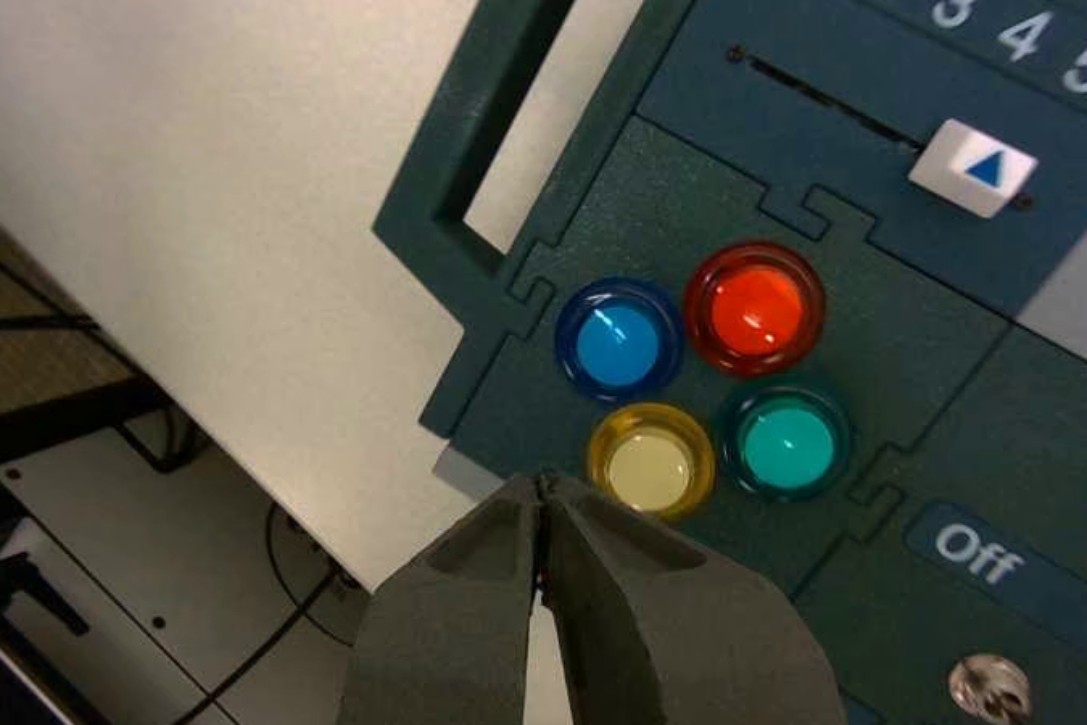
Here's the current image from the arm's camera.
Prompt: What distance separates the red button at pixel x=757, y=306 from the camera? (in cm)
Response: Roughly 16 cm.

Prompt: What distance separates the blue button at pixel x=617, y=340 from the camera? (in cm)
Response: Roughly 17 cm.

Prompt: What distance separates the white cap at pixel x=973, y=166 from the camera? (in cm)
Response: Roughly 14 cm.

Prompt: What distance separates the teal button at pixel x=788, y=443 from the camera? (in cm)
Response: Roughly 16 cm.

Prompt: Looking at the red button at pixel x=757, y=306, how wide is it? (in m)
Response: It's about 0.03 m across.

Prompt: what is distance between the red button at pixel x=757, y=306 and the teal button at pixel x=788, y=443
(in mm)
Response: 33 mm

